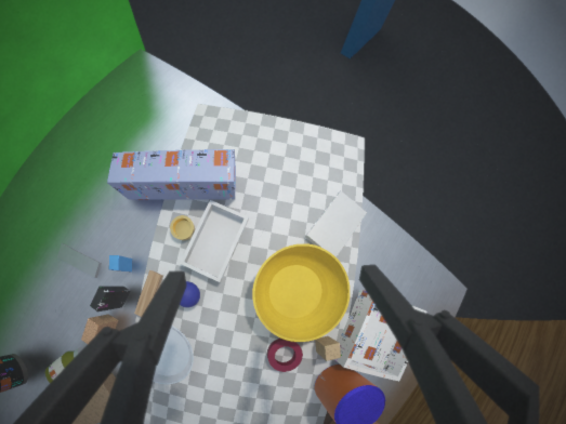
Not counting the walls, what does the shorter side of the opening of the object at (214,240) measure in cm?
5.5
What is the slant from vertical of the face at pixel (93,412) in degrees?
90
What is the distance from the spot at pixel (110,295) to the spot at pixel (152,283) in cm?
7.1
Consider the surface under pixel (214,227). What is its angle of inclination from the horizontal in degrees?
0
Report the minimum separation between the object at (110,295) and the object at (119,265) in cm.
2.5
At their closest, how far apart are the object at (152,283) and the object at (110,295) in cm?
2.4
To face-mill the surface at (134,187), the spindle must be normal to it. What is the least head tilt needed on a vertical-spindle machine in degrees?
89
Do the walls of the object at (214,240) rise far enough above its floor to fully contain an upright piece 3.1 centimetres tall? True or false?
false
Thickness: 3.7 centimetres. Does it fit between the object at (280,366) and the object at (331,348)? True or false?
false
